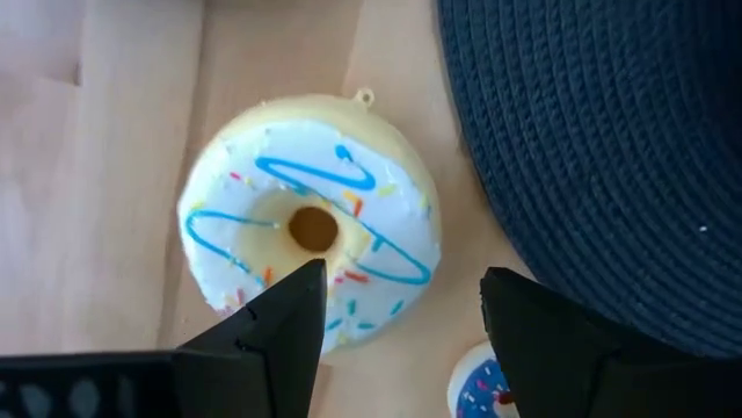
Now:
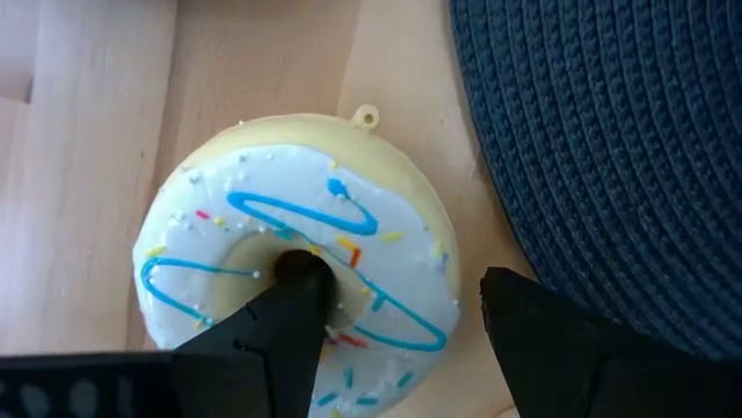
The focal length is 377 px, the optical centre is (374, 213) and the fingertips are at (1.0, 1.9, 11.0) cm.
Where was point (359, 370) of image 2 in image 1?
[360, 300]
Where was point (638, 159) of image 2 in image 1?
[591, 137]
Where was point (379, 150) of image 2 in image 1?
[376, 123]
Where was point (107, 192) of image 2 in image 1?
[148, 158]
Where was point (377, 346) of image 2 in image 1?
[375, 280]
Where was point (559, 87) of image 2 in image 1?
[528, 76]
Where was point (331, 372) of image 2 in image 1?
[337, 303]
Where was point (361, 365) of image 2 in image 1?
[361, 296]
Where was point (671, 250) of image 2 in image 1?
[617, 213]
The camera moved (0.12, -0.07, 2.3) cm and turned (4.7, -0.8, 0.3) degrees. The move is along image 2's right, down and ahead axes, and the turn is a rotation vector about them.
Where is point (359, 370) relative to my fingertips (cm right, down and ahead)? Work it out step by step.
Match in image 1: (360, 300)
Lens distortion: small, but the parallax is too slight for a reliable depth
Depth by eye ≈ 9.4 cm
Right of the camera = (x - centre x) * depth / focal length = (359 - 374) * 9.4 / 377 = -0.4 cm
Down from the camera = (y - centre y) * depth / focal length = (370 - 213) * 9.4 / 377 = 3.9 cm
From the fingertips = (right, down, depth) - fingertips = (-0.4, 3.9, 9.4) - (1.0, 1.9, 11.0) = (-1.4, 2.0, -1.6) cm
Between the fingers? maybe
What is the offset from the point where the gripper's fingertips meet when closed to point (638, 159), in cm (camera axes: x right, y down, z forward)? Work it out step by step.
Match in image 1: (591, 137)
Lens distortion: small
Without the rotation = (591, 137) rotated by (-4.7, 0.8, -0.3) degrees = (595, 167)
Disparity in x = 595 - 638 = -43 px
Pixels from centre = 595 - 374 = 221 px
Depth = (focal length * move right - pixels from centre * move ahead) / disparity = (377 * 0.12 - 221 * 2.3) / (-43) = (45.24 - 508.3) / (-43) = -463.06 / (-43) = 10.8 cm
Right of the camera = (x - centre x) * depth / focal length = (638 - 374) * 10.8 / 377 = 7.6 cm
Down from the camera = (y - centre y) * depth / focal length = (159 - 213) * 10.8 / 377 = -1.5 cm
From the fingertips = (right, down, depth) - fingertips = (7.6, -1.5, 10.8) - (1.0, 1.9, 11.0) = (6.6, -3.4, -0.2) cm
Between the fingers? no
